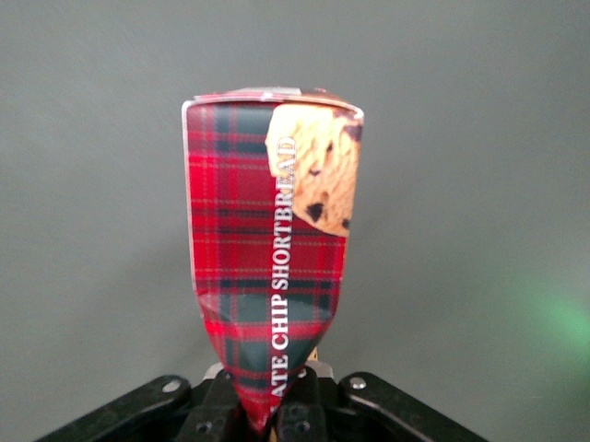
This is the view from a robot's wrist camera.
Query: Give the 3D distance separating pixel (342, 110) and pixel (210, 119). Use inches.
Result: About 1.0 inches.
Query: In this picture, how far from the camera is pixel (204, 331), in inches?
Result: About 6.9 inches.
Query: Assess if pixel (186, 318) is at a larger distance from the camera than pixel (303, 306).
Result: Yes.
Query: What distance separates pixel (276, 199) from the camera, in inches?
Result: About 3.0 inches.
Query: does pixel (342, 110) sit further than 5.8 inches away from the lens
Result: No.
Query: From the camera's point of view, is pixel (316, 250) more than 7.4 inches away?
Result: No.
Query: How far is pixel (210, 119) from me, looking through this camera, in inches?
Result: About 2.8 inches.
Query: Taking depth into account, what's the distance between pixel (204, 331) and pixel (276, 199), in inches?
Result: About 4.8 inches.
